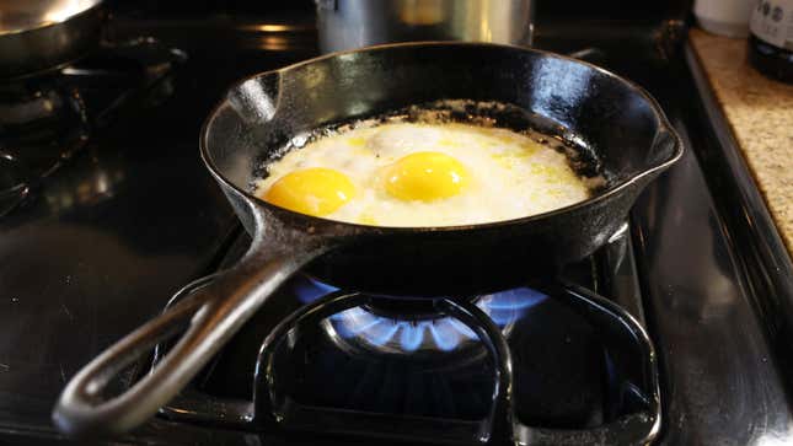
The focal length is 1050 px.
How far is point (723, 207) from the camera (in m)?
0.640
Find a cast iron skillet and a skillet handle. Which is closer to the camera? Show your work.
Cast iron skillet: pixel (382, 250), depth ≈ 45.6 cm
Skillet handle: pixel (191, 347), depth ≈ 39.6 cm
Comparison: 39.6 < 45.6
Answer: skillet handle
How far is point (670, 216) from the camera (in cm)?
63.0
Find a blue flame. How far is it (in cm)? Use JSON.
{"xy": [419, 328], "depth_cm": 54.9}
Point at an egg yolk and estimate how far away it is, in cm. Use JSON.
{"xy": [311, 191], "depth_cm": 57.2}
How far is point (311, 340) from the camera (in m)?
0.547
